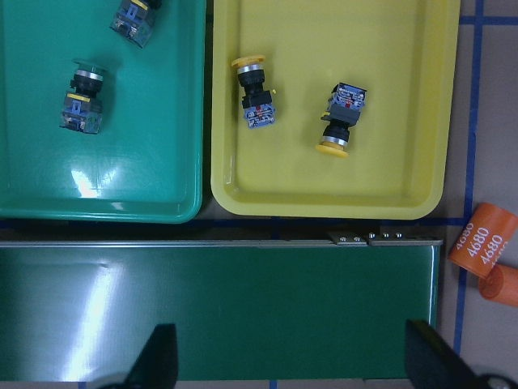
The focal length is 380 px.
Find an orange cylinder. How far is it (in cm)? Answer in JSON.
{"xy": [481, 243], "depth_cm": 42.8}
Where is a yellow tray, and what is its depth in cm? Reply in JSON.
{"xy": [389, 48], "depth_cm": 43.3}
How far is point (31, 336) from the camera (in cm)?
40.2
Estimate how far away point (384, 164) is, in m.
0.451
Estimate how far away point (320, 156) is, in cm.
44.9
